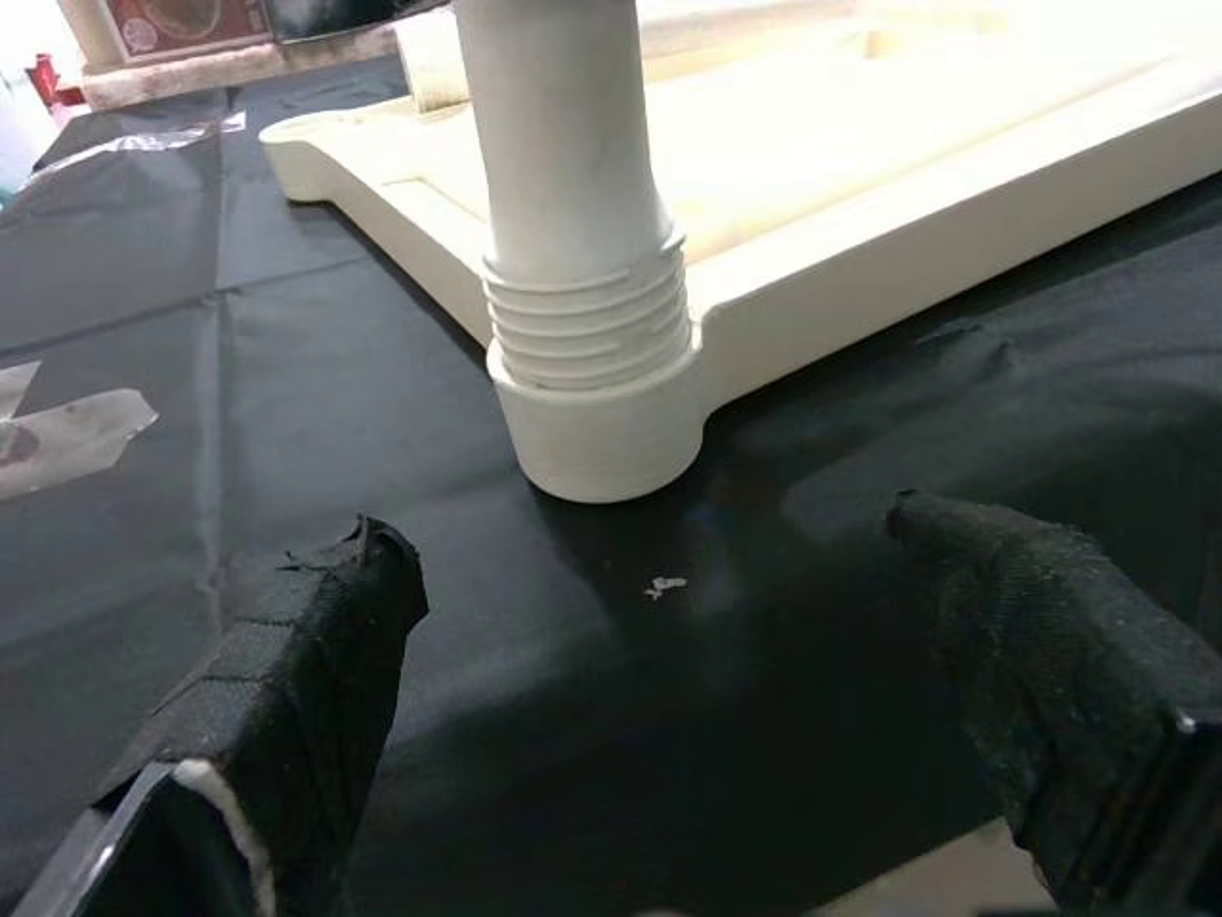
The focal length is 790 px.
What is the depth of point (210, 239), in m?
0.40
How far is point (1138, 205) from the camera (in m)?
0.27
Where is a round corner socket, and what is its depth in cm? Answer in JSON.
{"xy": [613, 444], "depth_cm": 17.8}
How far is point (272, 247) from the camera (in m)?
0.38
